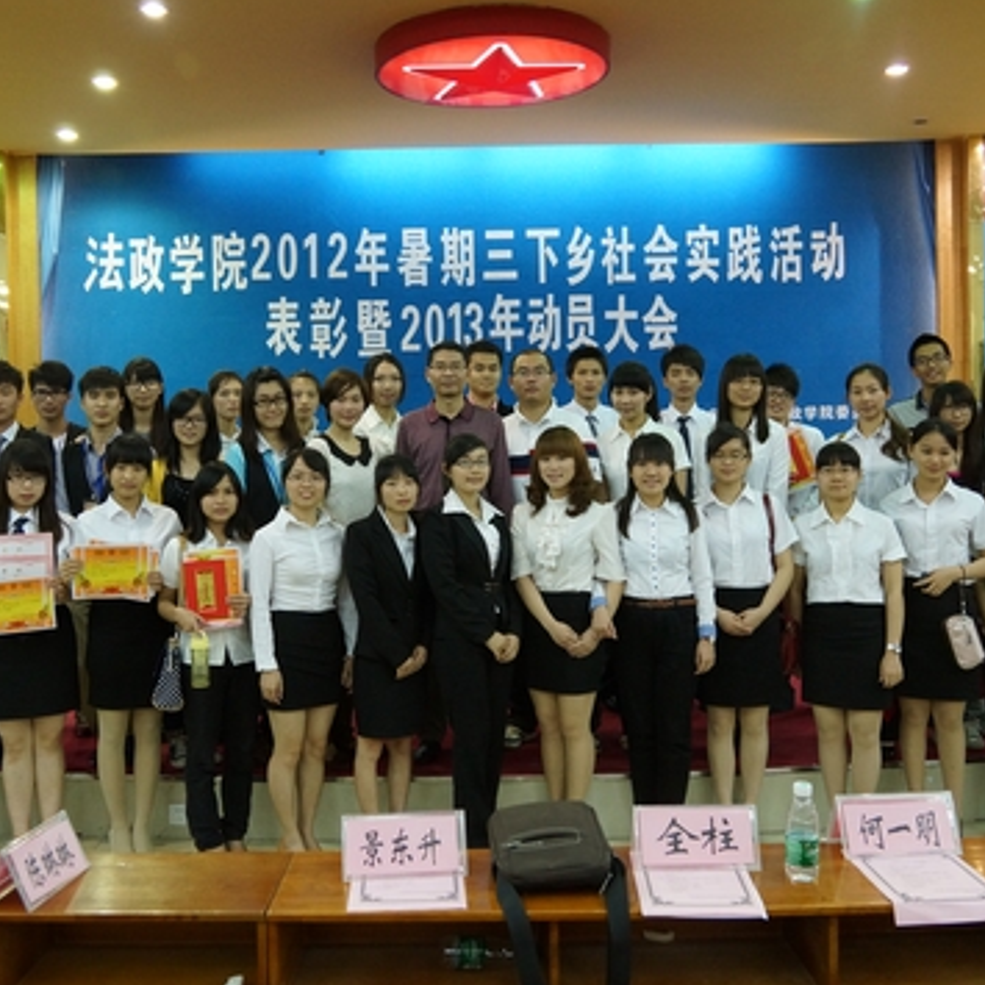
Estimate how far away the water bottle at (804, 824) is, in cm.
250.0
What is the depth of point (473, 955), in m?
2.099
